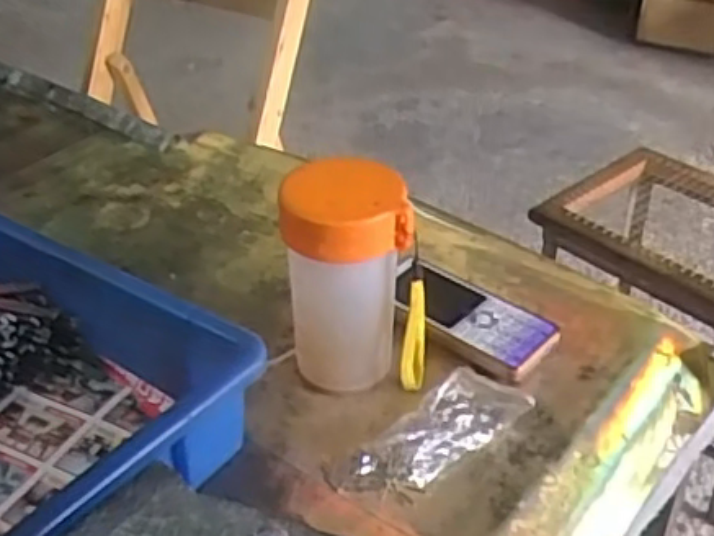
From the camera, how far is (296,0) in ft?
3.91

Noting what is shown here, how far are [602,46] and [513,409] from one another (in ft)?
6.68

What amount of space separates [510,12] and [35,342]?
2.23 m

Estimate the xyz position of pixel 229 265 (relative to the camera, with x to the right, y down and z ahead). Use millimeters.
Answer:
(-93, -2, 666)

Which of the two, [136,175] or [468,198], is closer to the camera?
[136,175]

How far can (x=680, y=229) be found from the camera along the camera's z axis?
172.8cm

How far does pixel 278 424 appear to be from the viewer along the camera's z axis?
21.27 inches

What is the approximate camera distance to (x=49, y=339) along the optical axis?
563mm

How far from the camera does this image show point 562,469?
20.11 inches

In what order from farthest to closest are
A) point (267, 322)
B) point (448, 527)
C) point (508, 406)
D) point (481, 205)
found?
point (481, 205) > point (267, 322) > point (508, 406) > point (448, 527)

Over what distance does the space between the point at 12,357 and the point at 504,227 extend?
121.8 cm

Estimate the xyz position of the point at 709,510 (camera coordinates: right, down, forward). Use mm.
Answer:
(446, 307, 1169)

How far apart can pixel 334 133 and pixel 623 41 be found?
2.975 ft

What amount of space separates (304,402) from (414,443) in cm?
7.9

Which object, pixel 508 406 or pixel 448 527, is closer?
pixel 448 527

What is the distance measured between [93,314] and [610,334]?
0.33 m

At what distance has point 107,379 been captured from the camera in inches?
22.17

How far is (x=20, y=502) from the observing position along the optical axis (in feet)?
1.59

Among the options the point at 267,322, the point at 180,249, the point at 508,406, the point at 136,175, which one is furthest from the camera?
the point at 136,175

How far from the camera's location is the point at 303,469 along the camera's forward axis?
1.680 feet

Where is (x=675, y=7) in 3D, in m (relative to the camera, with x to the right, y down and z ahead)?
(0.780, -0.638, 2.263)

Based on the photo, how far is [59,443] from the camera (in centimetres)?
51.9

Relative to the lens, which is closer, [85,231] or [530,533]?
[530,533]
